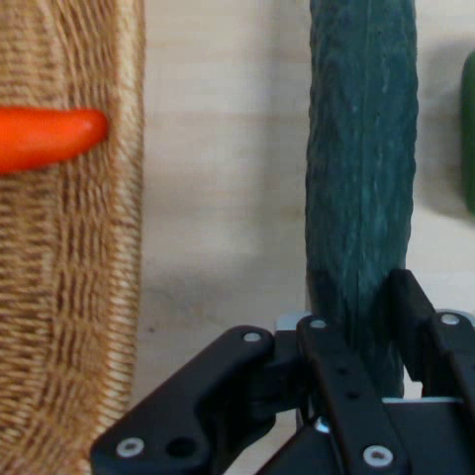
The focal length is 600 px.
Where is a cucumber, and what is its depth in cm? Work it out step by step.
Position in the image: (364, 103)
Edge pixels: (307, 195), (412, 198)
Size in pixels = sqrt((412 - 307)^2 + (198 - 195)^2) = 105 px
Actual size ≈ 3.4 cm
Distance from the camera = focal length * actual size / size in pixels = 600 * 3.4 / 105 = 19.4 cm
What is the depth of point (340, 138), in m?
0.189
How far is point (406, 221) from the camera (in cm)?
19.3
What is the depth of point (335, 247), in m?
0.188
